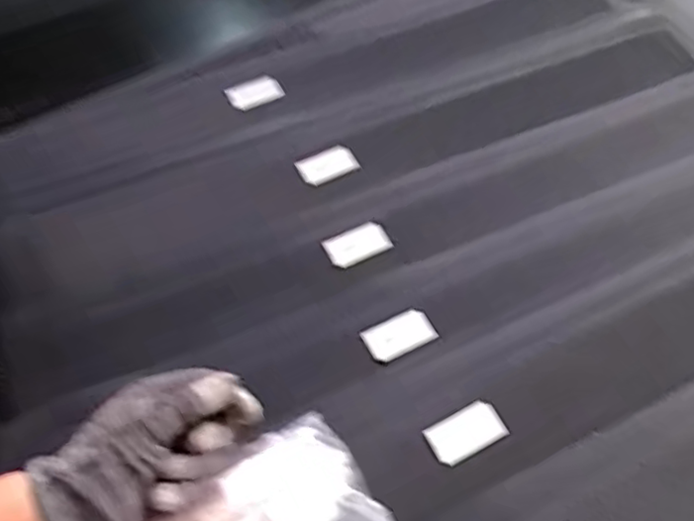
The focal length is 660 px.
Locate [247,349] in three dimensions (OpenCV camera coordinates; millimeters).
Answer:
(-79, 70, 532)

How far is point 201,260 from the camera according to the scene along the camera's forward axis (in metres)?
0.589

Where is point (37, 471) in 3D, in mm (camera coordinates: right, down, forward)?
(-184, 126, 403)

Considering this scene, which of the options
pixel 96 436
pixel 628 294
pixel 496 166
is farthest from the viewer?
pixel 496 166

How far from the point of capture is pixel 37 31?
28.36 inches

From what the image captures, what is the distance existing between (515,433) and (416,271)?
0.532 feet

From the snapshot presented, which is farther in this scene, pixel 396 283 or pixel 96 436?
pixel 396 283

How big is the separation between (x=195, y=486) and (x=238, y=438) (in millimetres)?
40

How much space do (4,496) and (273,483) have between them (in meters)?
0.159

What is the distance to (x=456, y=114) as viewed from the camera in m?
0.656

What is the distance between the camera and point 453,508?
0.442 metres

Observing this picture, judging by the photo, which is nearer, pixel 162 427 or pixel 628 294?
pixel 162 427

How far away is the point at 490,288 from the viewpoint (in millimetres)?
554

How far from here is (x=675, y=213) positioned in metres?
0.568

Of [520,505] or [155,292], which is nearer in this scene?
[520,505]

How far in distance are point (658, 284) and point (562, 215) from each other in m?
0.103

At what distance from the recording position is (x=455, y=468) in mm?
463

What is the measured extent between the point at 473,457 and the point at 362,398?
9.1cm

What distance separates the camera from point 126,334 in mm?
566

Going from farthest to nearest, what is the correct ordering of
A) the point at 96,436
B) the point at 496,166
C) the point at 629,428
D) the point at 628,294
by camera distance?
the point at 496,166
the point at 628,294
the point at 629,428
the point at 96,436

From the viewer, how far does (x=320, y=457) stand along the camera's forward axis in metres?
0.464

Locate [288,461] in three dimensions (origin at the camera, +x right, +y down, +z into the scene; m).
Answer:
(-0.040, 0.138, 0.459)
